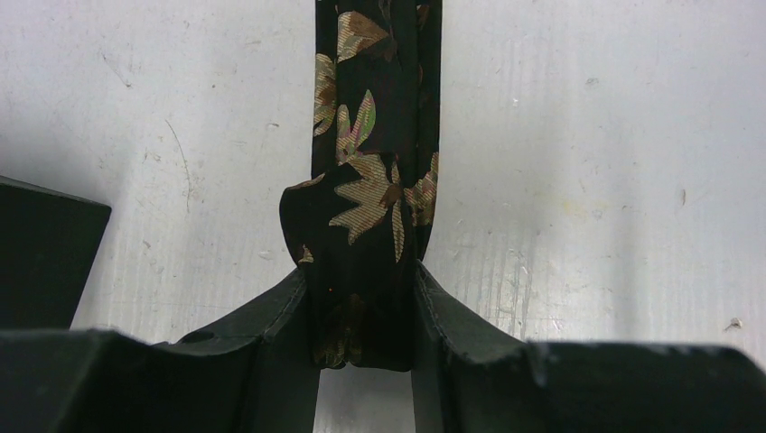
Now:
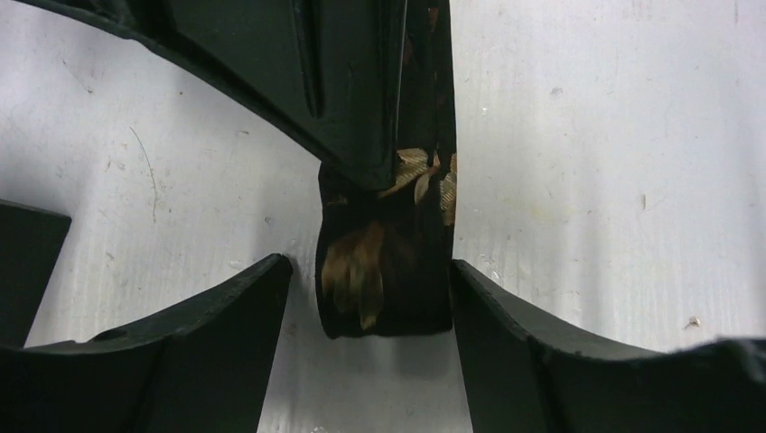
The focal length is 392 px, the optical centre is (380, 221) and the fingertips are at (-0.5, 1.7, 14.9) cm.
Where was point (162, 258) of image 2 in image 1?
[195, 247]
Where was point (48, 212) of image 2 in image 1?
[91, 202]
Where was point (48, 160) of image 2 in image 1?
[90, 152]
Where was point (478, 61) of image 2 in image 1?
[509, 51]
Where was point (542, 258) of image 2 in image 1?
[573, 254]
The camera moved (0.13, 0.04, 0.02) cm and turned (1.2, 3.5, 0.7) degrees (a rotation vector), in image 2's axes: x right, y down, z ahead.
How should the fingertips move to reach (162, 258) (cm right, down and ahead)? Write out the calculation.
In image 1: (195, 247)
Lens distortion: small
Corrected for the turn = (195, 247) rotated by (-1.2, -3.5, -0.7) degrees = (165, 259)
Parallax in x = 165 - 162 = 3 px, too small to triangulate
Depth ≈ 15.4 cm
Right of the camera = (x - centre x) × depth / focal length = (162 - 380) × 15.4 / 392 = -8.6 cm
Down from the camera = (y - centre y) × depth / focal length = (258 - 221) × 15.4 / 392 = 1.5 cm
From the fingertips = (right, down, depth) - fingertips = (-8.6, 1.5, 15.4) - (-0.5, 1.7, 14.9) = (-8.1, -0.2, 0.5) cm
Between the fingers? no
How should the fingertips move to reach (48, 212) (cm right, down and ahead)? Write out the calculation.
In image 1: (91, 202)
Lens distortion: small
Corrected for the turn = (91, 202) rotated by (-1.2, -3.5, -0.7) degrees = (52, 213)
Parallax in x = 52 - 48 = 4 px, too small to triangulate
Depth ≈ 14.5 cm
Right of the camera ≈ -12.5 cm
Down from the camera ≈ -0.3 cm
From the fingertips = (right, down, depth) - fingertips = (-12.5, -0.3, 14.5) - (-0.5, 1.7, 14.9) = (-12.0, -2.0, -0.4) cm
Between the fingers? no
